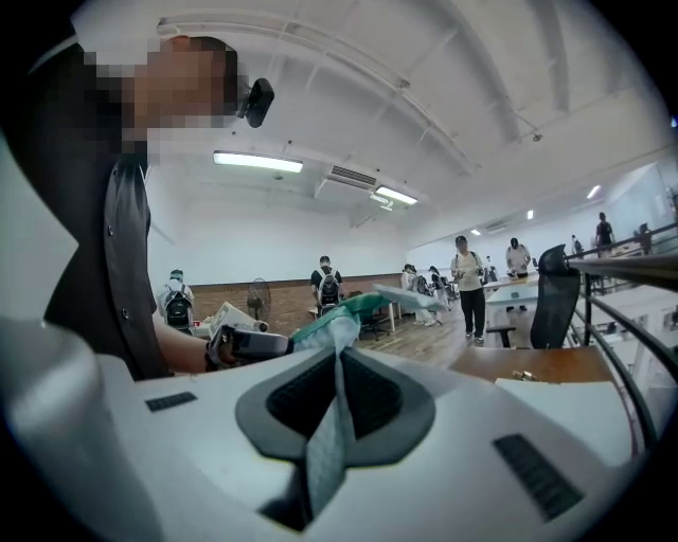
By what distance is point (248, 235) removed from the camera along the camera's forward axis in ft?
9.569

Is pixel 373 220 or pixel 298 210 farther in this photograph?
pixel 373 220

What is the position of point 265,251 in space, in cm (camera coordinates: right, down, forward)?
(-149.2, -31.3, 305.5)

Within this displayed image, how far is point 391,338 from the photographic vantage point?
2936 millimetres

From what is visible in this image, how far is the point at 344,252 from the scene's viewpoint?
390.9 centimetres

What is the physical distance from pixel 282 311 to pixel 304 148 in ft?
9.917

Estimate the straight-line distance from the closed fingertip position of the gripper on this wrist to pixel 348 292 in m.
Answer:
3.725

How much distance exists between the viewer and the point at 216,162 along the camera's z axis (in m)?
1.554

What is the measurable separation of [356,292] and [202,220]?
3.688 metres

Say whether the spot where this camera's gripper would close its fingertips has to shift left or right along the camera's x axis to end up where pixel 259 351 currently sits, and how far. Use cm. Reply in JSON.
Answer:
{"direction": "left", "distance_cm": 10.1}

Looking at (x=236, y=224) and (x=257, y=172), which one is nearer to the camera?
(x=257, y=172)

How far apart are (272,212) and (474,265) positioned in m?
3.864

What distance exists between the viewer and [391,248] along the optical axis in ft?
15.284

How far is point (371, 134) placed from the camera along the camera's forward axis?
2105mm

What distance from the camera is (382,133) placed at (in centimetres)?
208.4

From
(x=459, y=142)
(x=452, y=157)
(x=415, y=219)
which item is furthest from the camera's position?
(x=415, y=219)

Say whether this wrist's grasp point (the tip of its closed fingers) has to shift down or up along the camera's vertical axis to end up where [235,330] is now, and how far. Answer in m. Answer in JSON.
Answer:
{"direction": "down", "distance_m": 0.047}

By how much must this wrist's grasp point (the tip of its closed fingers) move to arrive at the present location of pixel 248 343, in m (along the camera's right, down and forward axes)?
(-0.121, 0.056, 0.090)

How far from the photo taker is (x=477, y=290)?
6.652 ft

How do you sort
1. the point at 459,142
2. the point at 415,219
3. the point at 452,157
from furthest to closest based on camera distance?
the point at 415,219 > the point at 452,157 > the point at 459,142

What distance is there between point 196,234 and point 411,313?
5790mm

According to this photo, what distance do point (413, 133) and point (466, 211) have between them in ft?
7.268

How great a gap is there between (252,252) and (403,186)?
3.617m

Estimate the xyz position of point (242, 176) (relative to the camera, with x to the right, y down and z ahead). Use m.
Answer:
(-1.755, -1.641, 2.404)

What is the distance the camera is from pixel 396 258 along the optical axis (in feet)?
15.379

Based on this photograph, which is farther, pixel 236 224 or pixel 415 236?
pixel 415 236

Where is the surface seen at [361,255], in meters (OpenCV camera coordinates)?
(0.588, -0.293, 4.120)
